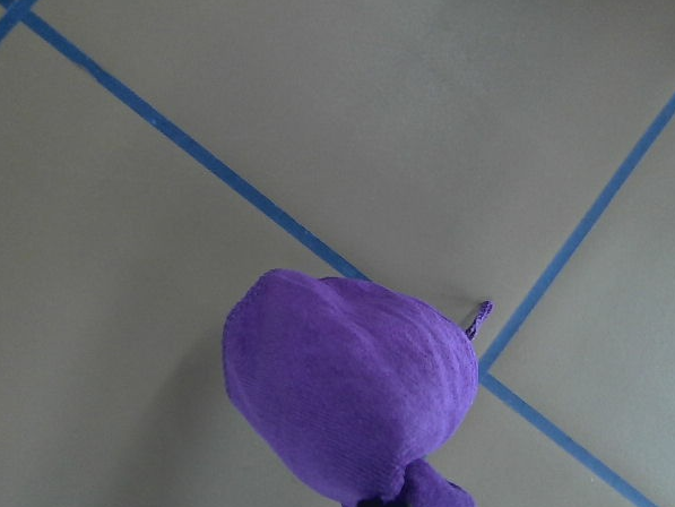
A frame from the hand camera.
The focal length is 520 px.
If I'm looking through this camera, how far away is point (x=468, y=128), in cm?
38.4 centimeters.
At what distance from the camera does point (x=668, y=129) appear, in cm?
40.4 centimeters.
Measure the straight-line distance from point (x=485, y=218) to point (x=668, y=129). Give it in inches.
6.5 inches.
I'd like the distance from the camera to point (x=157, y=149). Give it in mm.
356 millimeters.
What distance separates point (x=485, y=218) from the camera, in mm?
385 millimeters.
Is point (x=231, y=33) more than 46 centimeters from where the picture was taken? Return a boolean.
False
